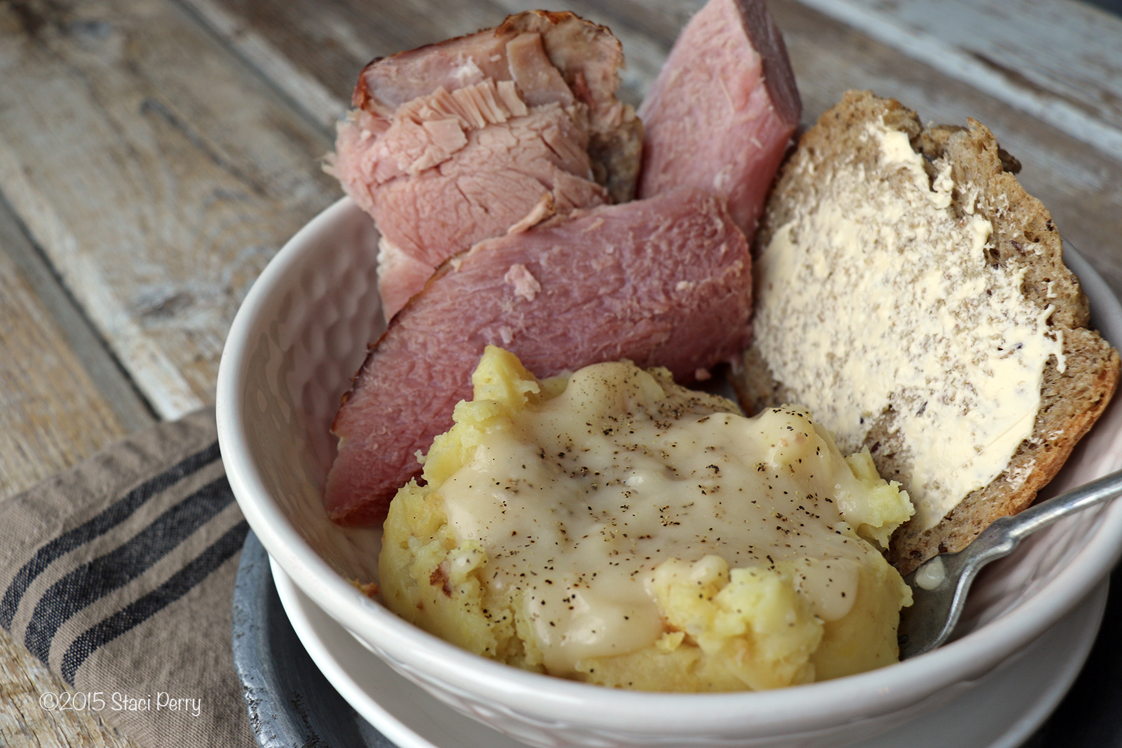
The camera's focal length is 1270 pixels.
### Which object, the mashed potato or the pink ham slice at x=547, y=323, has more distance to the camera?
the pink ham slice

### The mashed potato length (inches)? Roughly is fine.
4 inches

